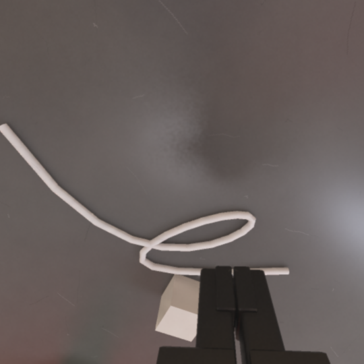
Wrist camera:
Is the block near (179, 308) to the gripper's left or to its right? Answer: left
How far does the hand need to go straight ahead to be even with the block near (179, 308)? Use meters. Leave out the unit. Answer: 0.050
